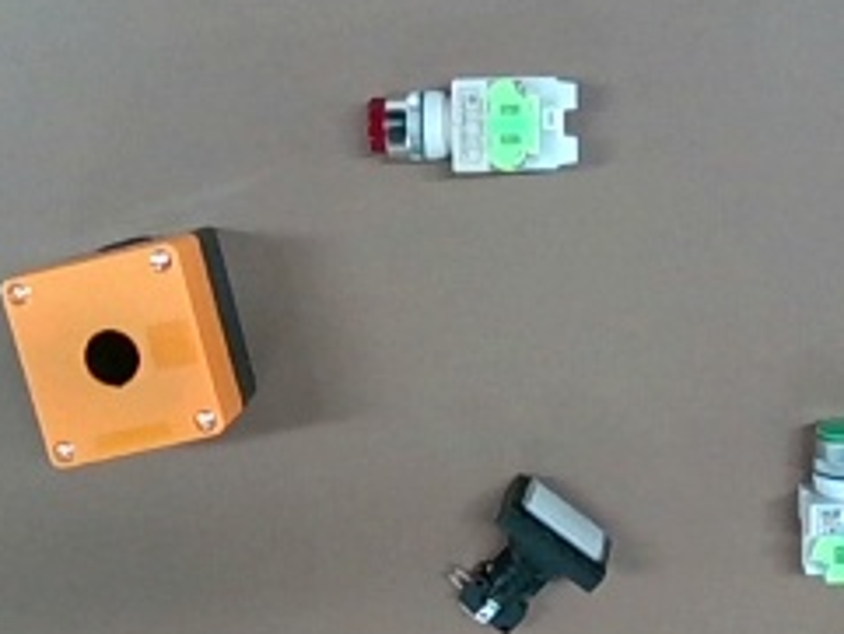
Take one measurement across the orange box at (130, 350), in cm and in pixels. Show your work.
Real size ≈ 7.6 cm
Edge pixels: (105, 252), (156, 446)
Apparent size = √((156 - 105)² + (446 - 252)²) = 201 px
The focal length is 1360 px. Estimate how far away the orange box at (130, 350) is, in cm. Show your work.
Distance from the camera = focal length · real size / apparent size = 1360 · 7.6 / 201 = 51.4 cm
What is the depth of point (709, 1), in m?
0.55
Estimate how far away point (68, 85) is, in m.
0.56
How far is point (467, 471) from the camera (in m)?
0.58
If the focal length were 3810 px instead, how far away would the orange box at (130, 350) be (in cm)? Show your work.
Distance from the camera = focal length · real size / apparent size = 3810 · 7.6 / 201 = 144.1 cm
